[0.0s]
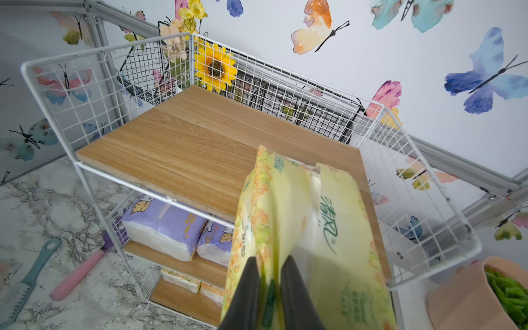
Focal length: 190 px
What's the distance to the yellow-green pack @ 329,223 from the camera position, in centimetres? 10.9 cm
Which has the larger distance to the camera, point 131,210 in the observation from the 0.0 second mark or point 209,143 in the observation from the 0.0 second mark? Point 131,210 in the observation from the 0.0 second mark
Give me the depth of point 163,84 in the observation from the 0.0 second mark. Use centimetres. 45.7 cm
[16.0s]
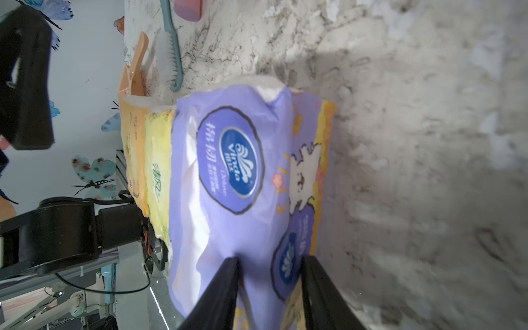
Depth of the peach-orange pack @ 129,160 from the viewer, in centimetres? 21.9 cm
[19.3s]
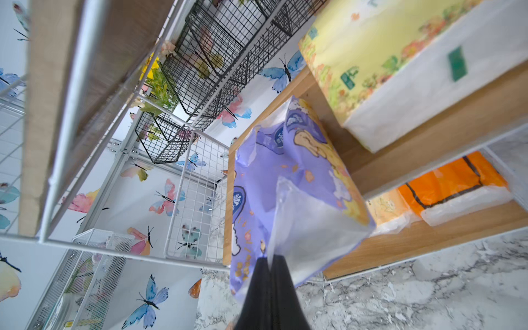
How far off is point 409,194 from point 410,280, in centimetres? 12.9 cm
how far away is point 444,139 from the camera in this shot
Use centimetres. 10.9 cm
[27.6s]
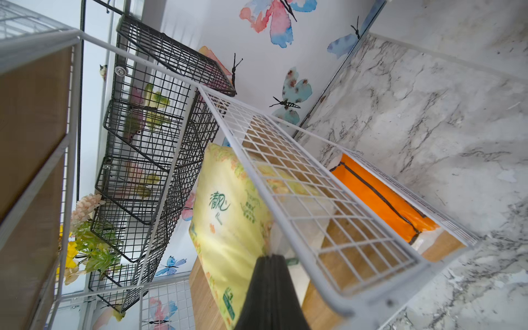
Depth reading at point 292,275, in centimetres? 9.8 cm
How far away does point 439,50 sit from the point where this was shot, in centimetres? 28.1 cm
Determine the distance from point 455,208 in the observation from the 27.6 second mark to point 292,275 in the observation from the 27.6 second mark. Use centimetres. 29.0 cm
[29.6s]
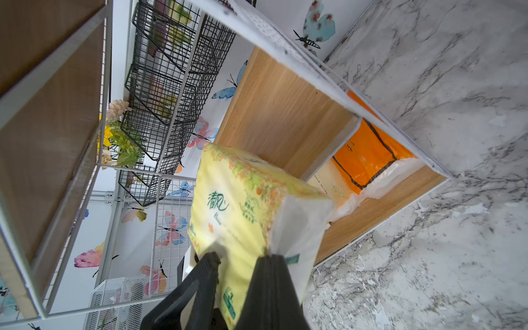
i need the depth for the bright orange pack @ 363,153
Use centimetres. 27.4 cm
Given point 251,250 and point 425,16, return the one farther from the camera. Point 425,16
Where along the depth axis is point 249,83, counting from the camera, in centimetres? 24.1 cm
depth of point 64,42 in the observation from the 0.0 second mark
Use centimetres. 55.1 cm
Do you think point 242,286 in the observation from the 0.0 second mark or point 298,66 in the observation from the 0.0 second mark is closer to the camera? Point 242,286 in the observation from the 0.0 second mark
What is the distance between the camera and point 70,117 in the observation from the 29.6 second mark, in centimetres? 14.8 cm
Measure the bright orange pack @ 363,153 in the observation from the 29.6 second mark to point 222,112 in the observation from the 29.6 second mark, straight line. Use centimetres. 42.9 cm
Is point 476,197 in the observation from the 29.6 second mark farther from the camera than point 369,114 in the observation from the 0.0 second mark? Nope
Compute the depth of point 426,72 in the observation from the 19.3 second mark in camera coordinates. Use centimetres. 9.1 cm
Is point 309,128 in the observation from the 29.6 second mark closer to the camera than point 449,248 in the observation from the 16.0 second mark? Nope
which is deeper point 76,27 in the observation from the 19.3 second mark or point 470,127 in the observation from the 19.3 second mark Point 470,127 in the observation from the 19.3 second mark
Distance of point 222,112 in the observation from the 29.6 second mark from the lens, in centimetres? 57.2 cm
